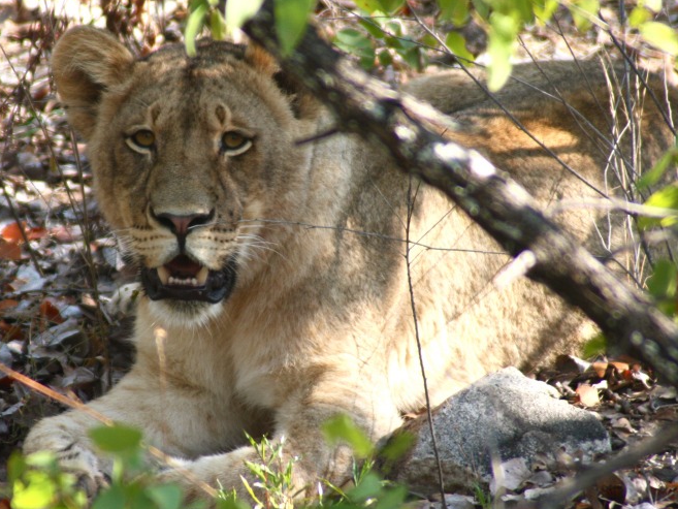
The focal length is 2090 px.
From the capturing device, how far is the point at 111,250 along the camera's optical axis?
1262 cm

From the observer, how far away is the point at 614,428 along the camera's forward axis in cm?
896

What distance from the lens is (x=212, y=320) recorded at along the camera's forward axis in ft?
30.7

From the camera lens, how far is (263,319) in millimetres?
9379

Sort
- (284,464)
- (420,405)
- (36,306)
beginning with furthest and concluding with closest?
(36,306)
(420,405)
(284,464)

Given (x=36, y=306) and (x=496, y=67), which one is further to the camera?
(x=36, y=306)

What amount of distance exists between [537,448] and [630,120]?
1604mm

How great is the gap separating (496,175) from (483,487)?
297cm

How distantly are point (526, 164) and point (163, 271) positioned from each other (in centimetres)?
256

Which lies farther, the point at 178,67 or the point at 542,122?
the point at 542,122

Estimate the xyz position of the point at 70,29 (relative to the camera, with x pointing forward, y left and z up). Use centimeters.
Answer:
(943, 121, 102)

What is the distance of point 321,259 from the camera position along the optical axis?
943 centimetres

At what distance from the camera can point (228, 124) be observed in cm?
883

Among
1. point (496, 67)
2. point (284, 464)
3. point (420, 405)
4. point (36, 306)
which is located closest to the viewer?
point (496, 67)

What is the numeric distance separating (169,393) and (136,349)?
0.76 m

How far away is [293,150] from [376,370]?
115 cm

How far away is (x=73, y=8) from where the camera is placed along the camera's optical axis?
16.9m

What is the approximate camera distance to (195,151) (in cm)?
872

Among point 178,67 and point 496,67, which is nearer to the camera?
point 496,67

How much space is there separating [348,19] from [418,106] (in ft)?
15.4

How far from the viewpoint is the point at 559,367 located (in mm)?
10577

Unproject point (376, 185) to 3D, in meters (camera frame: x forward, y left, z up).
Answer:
(9.78, -0.17, 0.32)

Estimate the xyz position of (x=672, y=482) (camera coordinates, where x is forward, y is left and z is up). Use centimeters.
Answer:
(803, -127, -87)
